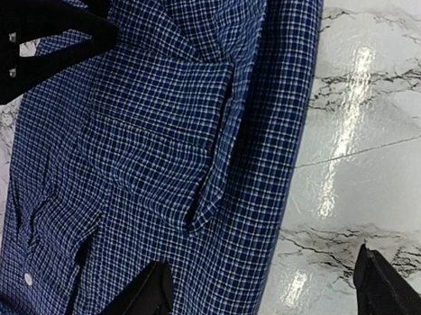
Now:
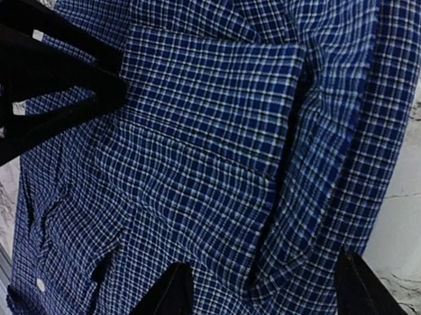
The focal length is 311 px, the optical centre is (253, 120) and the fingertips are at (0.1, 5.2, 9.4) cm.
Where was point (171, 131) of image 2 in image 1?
[139, 122]
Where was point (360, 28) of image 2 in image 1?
[252, 42]
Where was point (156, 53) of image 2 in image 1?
[128, 64]
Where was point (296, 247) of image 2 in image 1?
[216, 186]
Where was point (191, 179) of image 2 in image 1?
[153, 156]
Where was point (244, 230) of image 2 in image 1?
[188, 183]
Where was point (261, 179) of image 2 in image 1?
[202, 150]
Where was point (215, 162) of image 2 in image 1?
[170, 143]
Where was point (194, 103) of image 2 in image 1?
[157, 102]
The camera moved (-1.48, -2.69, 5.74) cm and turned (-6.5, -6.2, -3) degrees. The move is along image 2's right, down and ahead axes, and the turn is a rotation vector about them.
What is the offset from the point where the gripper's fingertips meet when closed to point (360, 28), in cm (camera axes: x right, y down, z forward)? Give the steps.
Match in image 1: (252, 42)
Lens distortion: too large to triangulate
Depth by eye ≈ 9.7 cm
Right of the camera ≈ 3.6 cm
Down from the camera ≈ -3.1 cm
From the fingertips = (right, down, depth) − fingertips = (3.6, -3.1, 9.7) − (0.1, 5.2, 9.4) = (3.5, -8.3, 0.3) cm
Between the fingers? no
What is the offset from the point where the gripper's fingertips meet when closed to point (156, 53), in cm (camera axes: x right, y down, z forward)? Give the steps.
Match in image 1: (128, 64)
Lens distortion: too large to triangulate
Depth by eye ≈ 15.3 cm
Right of the camera ≈ -5.0 cm
Down from the camera ≈ -3.4 cm
From the fingertips = (right, down, depth) − fingertips = (-5.0, -3.4, 15.3) − (0.1, 5.2, 9.4) = (-5.1, -8.6, 5.9) cm
Between the fingers? no
